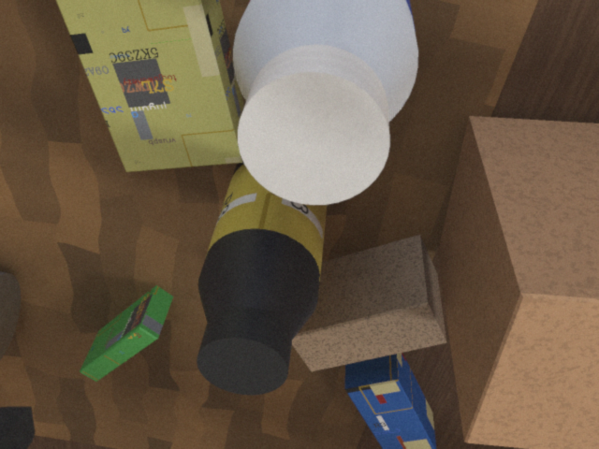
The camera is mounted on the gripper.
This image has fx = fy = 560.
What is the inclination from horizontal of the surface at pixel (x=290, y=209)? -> Roughly 90°
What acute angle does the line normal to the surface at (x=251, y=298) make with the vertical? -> Roughly 66°
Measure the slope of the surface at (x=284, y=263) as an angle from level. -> Roughly 67°
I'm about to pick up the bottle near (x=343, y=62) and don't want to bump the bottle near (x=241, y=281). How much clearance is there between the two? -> Roughly 51 millimetres
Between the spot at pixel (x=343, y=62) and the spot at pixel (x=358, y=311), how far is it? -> Roughly 168 millimetres
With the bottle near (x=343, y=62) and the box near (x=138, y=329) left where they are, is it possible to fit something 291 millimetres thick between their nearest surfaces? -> No
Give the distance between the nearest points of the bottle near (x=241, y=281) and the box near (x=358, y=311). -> Roughly 33 millimetres
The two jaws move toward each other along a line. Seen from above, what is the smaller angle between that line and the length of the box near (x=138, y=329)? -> Roughly 45°
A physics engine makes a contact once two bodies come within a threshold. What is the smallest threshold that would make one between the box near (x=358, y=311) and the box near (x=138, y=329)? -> Roughly 76 millimetres
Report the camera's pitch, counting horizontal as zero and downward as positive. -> Roughly 51°
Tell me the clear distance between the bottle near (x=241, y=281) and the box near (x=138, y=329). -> Roughly 84 millimetres
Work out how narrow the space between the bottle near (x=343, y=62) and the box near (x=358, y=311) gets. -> Roughly 108 millimetres
